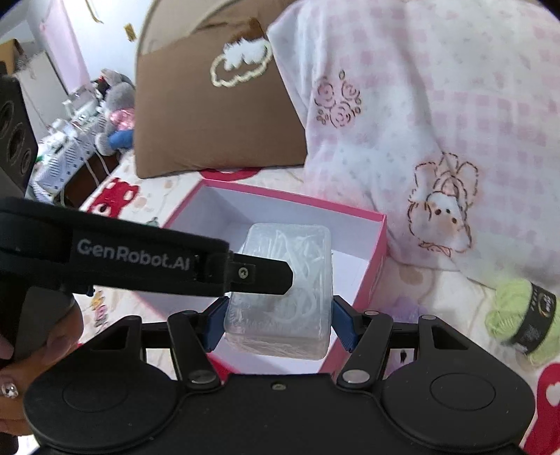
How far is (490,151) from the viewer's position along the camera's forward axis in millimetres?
202

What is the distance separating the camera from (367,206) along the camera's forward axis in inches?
11.85

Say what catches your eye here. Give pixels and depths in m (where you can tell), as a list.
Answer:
- pink-checked pillow (438, 139): 0.236 m
- pink box (380, 244): 0.250 m
- green yarn ball (522, 315)
- brown pillow (210, 122): 0.474 m

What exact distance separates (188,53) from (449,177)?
573mm

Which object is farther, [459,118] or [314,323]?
[459,118]

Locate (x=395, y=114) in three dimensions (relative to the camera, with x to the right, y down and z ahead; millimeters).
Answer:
(133, -144, 249)

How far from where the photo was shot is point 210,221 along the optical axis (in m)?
0.430

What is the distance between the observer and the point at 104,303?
1.471 feet

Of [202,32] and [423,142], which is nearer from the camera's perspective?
[423,142]

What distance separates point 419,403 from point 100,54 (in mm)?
1698

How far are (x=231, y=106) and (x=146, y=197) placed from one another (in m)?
0.351

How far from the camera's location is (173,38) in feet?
1.678

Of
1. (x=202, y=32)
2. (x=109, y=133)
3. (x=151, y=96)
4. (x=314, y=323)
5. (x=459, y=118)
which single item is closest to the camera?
(x=314, y=323)

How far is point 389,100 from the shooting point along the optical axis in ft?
0.805

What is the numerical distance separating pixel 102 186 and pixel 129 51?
654mm

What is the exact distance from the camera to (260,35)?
32.6 centimetres

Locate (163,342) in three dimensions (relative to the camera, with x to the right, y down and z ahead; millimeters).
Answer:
(-42, 37, 84)

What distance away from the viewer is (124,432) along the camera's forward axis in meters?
0.034
